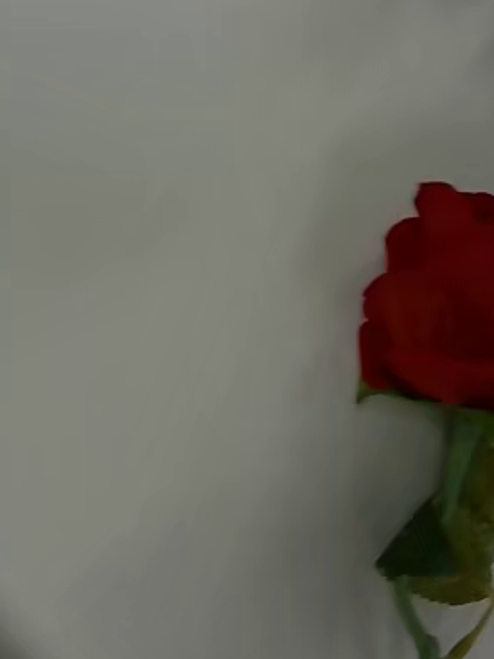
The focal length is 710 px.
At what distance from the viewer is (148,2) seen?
8.79 inches

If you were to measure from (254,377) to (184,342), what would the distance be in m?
0.026

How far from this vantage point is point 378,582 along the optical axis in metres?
0.248

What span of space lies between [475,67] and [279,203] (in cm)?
9.0

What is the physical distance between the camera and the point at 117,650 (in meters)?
0.227

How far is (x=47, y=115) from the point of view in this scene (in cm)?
21.7

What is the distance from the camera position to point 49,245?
0.218 meters

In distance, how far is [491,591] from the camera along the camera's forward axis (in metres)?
0.252

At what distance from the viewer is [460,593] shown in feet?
0.774

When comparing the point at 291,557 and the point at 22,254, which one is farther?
the point at 291,557

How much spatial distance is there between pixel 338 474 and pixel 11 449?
0.108 metres

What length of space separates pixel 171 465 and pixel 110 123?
0.113 meters

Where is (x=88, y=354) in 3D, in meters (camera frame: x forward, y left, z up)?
(0.222, 0.050, -0.008)

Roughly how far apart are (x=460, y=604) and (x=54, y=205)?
185mm

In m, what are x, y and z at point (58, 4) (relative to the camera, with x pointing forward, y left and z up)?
(0.216, 0.060, 0.104)

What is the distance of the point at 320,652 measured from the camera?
9.59 inches

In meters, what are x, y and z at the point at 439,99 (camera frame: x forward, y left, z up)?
(0.249, -0.068, 0.082)

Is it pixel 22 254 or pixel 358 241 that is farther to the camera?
pixel 358 241

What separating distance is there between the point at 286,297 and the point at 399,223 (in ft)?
0.153

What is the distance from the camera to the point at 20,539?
0.717 feet
